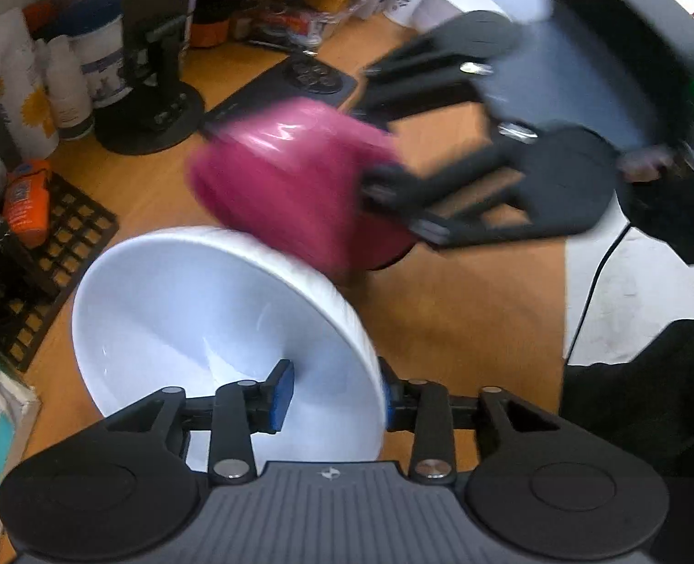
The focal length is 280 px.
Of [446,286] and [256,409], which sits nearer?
[256,409]

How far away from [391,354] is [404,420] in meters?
0.09

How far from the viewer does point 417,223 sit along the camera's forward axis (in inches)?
4.27

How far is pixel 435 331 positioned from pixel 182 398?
0.17m

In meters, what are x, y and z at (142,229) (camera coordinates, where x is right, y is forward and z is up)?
(-0.137, 0.152, 0.037)

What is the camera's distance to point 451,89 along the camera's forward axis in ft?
0.35

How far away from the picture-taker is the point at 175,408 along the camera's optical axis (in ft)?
0.23

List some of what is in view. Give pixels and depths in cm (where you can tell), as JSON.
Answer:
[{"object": "black stand", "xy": [152, 109]}, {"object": "rolled pink cloth", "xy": [290, 182]}, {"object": "dark phone", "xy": [299, 86], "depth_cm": 23.4}, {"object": "orange tube", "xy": [26, 201]}, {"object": "dark sleeve", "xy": [641, 392]}, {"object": "white ribbed bowl", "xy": [197, 319]}]

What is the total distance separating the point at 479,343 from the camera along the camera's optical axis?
0.663 ft

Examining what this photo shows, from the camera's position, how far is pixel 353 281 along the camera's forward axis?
18.6 cm

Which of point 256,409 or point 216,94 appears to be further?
point 216,94

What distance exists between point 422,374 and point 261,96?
0.28 meters

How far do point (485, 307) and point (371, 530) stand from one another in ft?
0.70

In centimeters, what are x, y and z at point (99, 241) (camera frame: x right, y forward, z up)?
(-16.6, 13.5, 3.0)

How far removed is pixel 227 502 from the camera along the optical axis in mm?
40

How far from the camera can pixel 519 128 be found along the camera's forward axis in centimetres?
9.0

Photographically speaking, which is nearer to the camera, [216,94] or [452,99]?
[452,99]

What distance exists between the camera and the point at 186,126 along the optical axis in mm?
189
